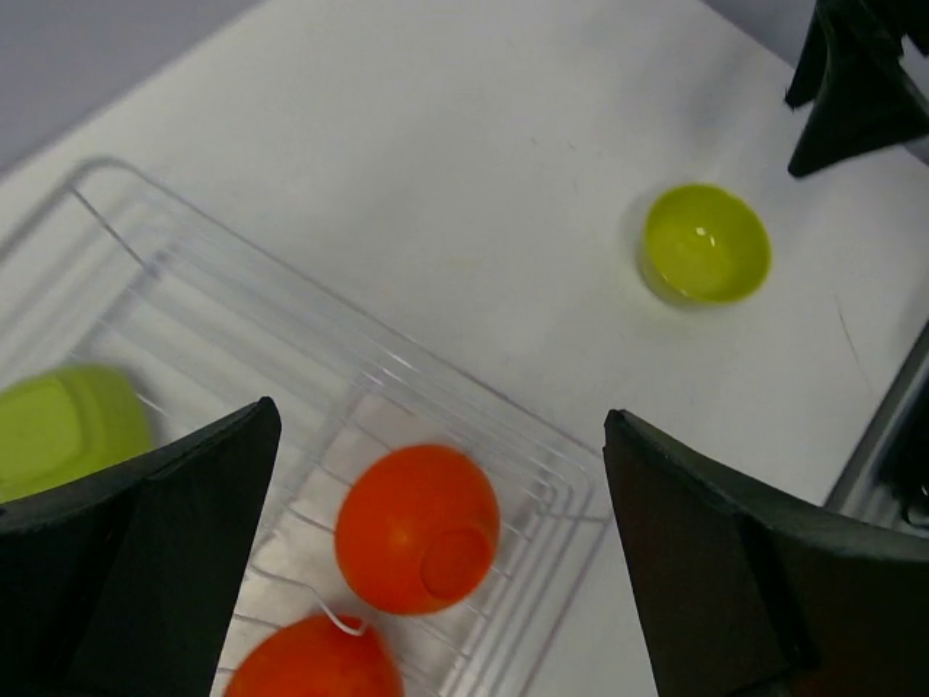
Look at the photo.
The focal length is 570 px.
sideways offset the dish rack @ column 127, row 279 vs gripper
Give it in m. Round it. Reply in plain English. Centering the tool tip on the dish rack @ column 127, row 279 calls for a sideways translation of 0.27 metres left.
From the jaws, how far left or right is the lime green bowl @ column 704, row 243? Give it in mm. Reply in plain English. The horizontal offset in the image from the tool tip to the lime green bowl @ column 704, row 243 is 223 millimetres right.
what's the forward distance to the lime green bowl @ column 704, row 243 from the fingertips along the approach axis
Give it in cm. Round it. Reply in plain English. The fingertips would draw level with the lime green bowl @ column 704, row 243 after a forward move of 33 centimetres.
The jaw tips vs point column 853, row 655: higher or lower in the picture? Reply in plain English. The jaw tips are higher in the picture.
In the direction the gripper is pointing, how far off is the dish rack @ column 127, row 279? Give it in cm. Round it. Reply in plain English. Projected onto the approach axis, the distance from the fingertips to the dish rack @ column 127, row 279 comes to 25 centimetres.
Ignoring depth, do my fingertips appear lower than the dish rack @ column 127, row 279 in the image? Yes.
